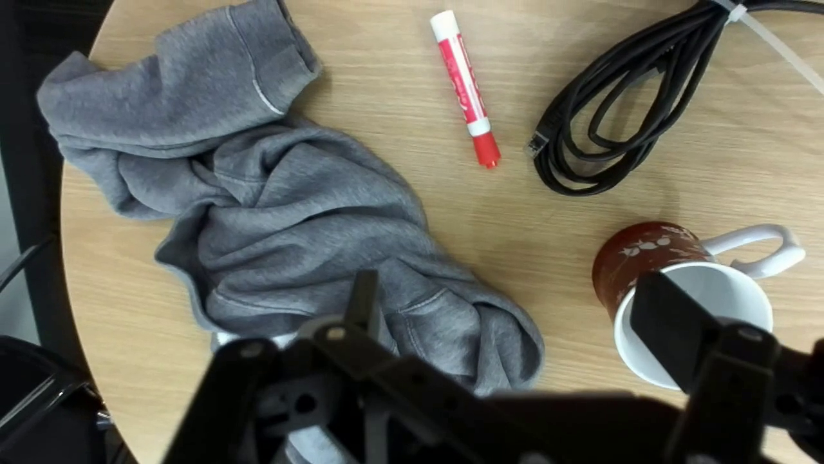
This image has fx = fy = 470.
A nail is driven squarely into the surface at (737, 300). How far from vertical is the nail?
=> 76 deg
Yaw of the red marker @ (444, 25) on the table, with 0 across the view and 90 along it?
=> 69 deg
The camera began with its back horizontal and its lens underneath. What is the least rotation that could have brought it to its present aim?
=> 21 deg
